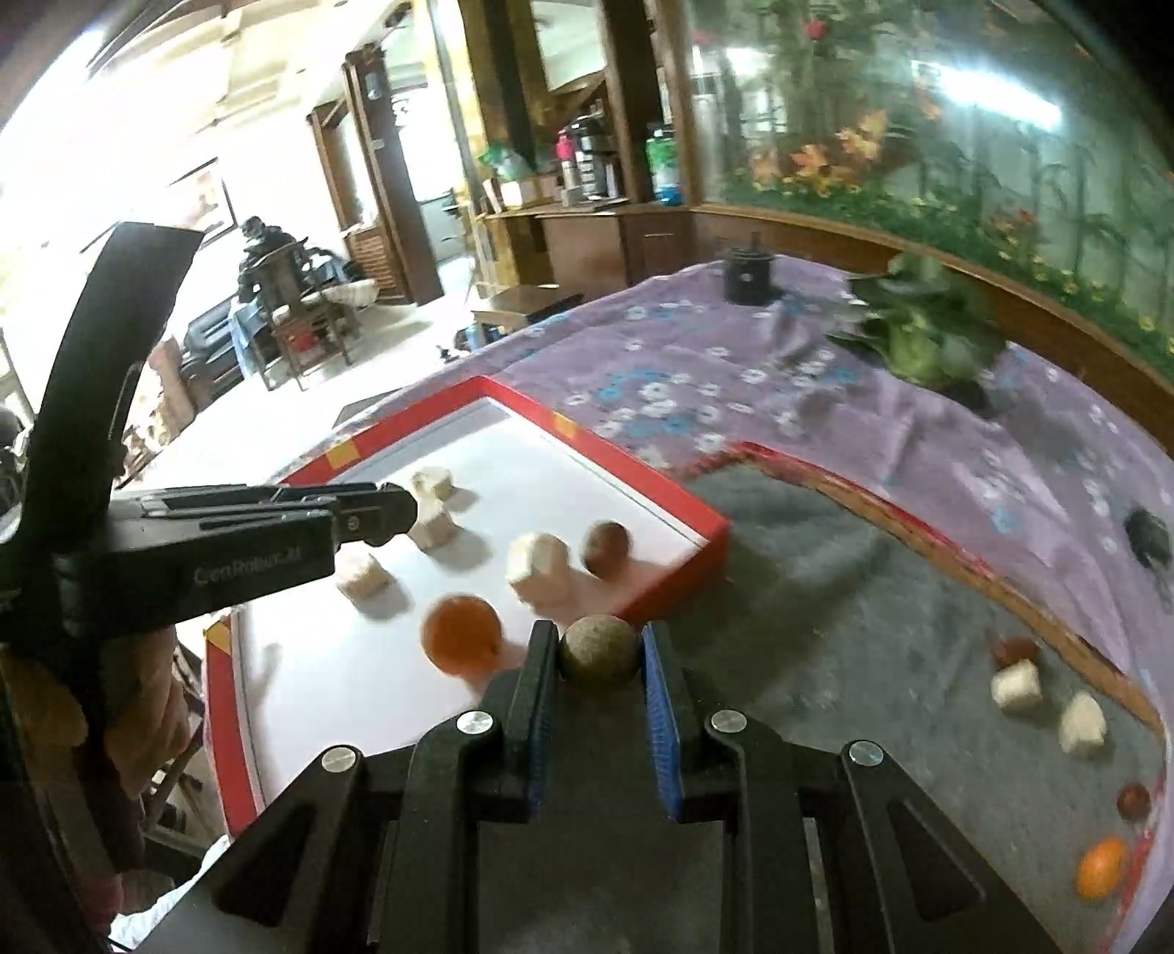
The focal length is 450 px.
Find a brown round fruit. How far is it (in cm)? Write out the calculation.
Pixel: (607, 547)
Edges: (594, 576), (620, 524)
Size in pixels = sqrt((620 - 594)^2 + (576 - 524)^2) = 58 px
True size: about 2.7 cm
Distance = focal length * true size / size in pixels = 450 * 2.7 / 58 = 20.9 cm
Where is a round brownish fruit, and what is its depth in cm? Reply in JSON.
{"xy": [596, 650], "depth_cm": 10.9}
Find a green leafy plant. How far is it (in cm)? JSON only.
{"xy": [925, 323], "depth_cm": 26.9}
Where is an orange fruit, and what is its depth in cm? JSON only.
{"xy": [463, 632], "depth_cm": 17.0}
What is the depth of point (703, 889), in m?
0.118
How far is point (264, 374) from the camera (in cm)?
268.5
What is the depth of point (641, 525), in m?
0.239
